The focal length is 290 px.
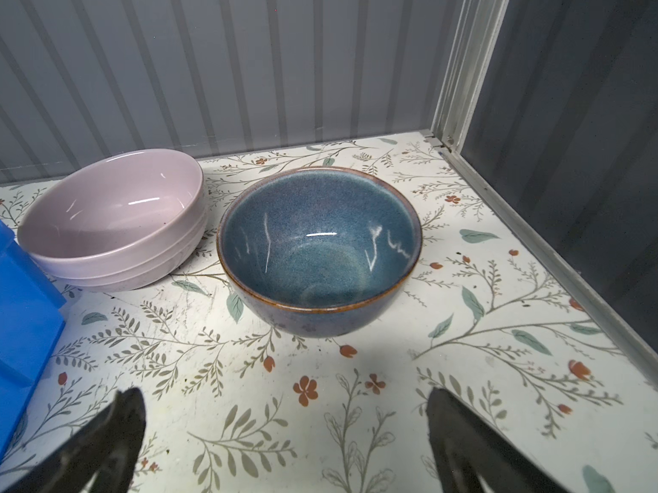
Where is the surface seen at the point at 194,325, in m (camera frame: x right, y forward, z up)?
(-0.111, 0.222, -0.061)

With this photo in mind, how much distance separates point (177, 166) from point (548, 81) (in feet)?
1.294

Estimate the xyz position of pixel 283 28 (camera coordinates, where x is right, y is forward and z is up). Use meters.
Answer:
(-0.060, 0.357, 0.262)

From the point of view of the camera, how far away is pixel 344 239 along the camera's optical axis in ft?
0.881

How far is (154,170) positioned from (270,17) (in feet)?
0.757

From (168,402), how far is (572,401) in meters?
0.253

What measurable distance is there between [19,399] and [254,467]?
0.166 m

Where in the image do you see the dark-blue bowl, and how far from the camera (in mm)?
(318, 253), 267 mm

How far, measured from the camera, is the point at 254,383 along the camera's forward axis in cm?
19.3

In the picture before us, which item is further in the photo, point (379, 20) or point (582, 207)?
point (379, 20)

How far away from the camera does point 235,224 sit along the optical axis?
21.8 centimetres

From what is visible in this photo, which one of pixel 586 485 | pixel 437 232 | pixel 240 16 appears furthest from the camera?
pixel 240 16

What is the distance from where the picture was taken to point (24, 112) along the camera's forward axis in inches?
13.54

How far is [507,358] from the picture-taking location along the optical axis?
213 millimetres

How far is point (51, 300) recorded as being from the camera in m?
0.201

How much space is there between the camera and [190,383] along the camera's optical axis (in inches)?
7.51

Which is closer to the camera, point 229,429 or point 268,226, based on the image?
point 229,429

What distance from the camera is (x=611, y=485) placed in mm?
170
